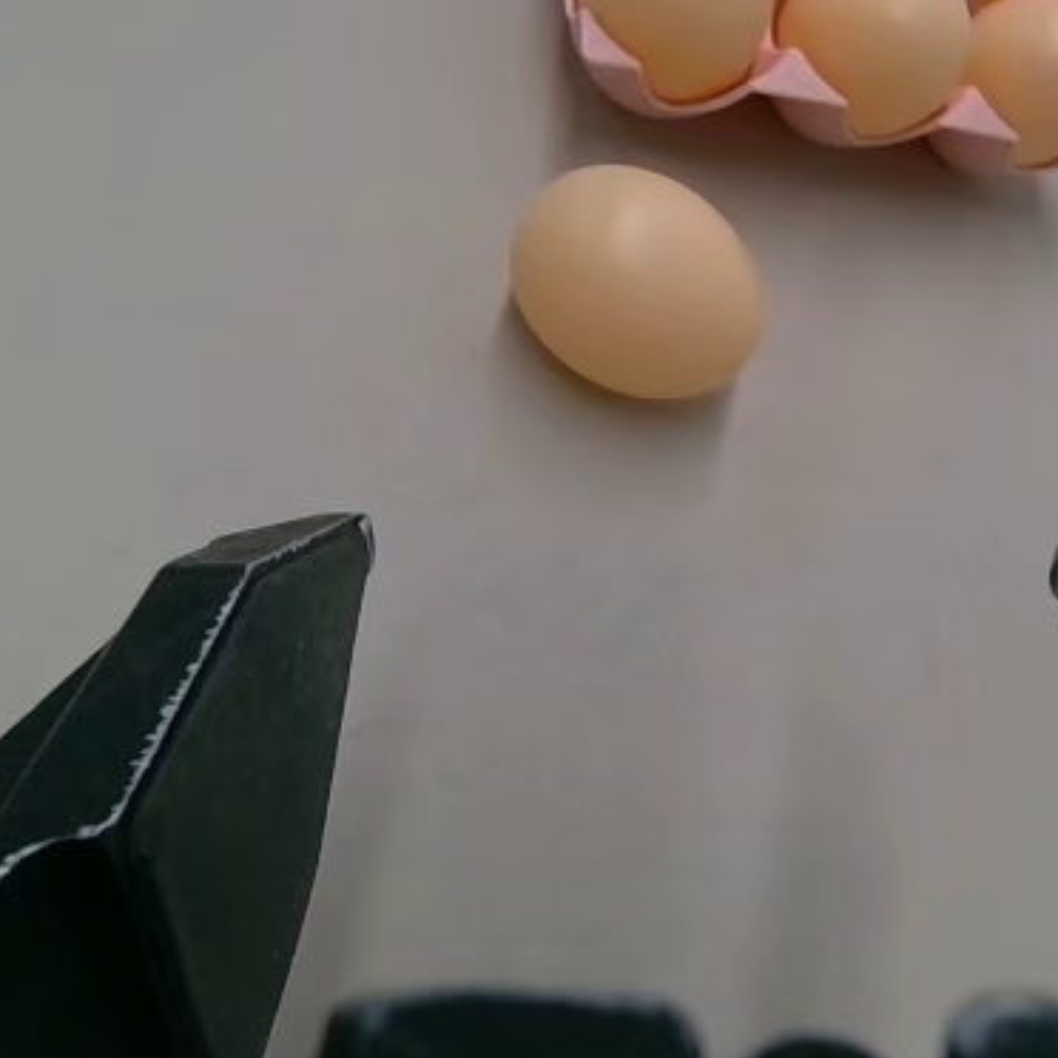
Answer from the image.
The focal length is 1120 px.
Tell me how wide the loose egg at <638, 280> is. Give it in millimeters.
47 millimeters
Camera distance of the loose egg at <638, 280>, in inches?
7.5 inches
